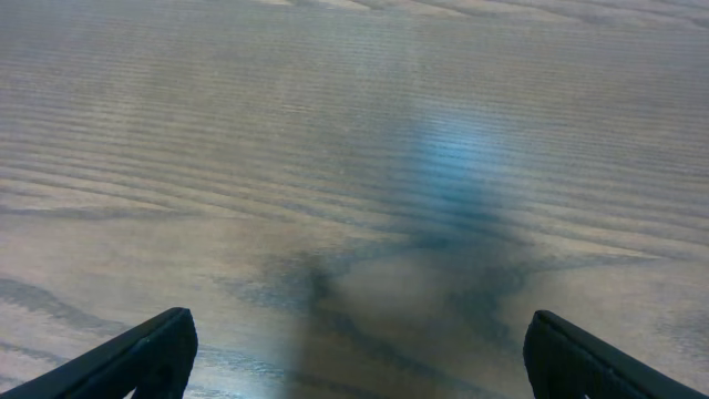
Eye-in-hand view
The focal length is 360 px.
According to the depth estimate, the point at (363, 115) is 231 millimetres from the camera.
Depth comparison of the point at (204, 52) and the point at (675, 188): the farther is the point at (204, 52).
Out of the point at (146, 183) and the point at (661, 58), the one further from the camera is the point at (661, 58).
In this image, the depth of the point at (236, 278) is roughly 188 millimetres.
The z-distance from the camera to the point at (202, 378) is 169 millimetres.
